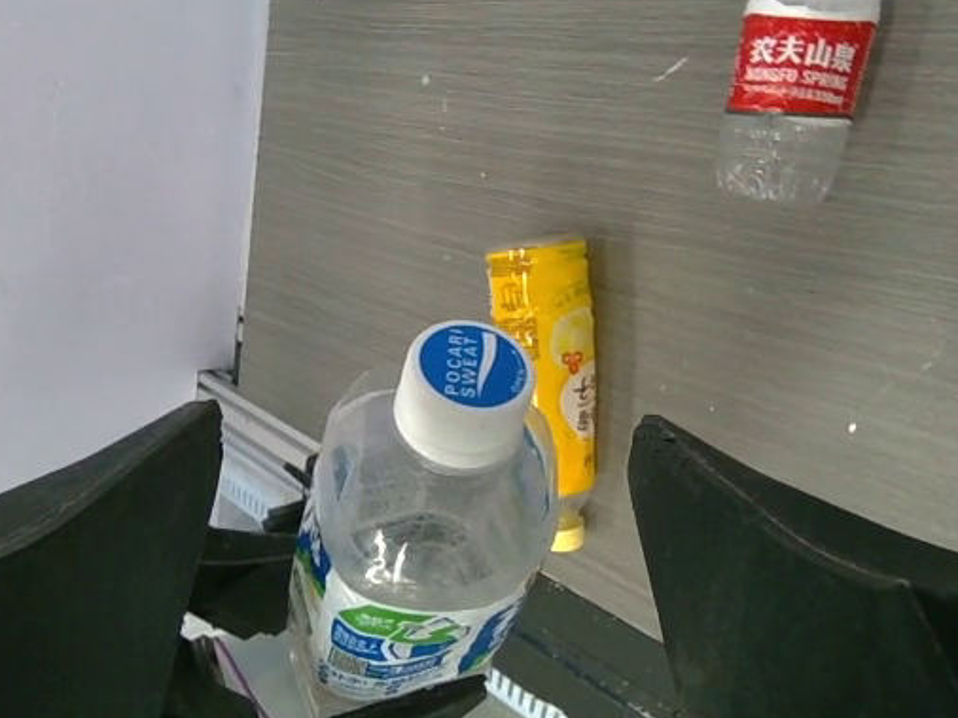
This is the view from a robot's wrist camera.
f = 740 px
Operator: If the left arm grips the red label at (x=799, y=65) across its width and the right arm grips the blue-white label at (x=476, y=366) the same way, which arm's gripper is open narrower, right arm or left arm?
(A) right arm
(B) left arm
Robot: A
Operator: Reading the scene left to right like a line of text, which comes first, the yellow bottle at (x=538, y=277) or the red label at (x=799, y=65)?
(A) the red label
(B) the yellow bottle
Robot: B
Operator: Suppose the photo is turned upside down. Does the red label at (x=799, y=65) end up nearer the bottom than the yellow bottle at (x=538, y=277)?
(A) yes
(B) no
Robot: A
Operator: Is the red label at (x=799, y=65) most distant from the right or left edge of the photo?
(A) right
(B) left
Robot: B
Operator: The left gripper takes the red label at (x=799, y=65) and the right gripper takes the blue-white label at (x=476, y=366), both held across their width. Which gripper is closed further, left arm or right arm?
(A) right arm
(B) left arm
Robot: A
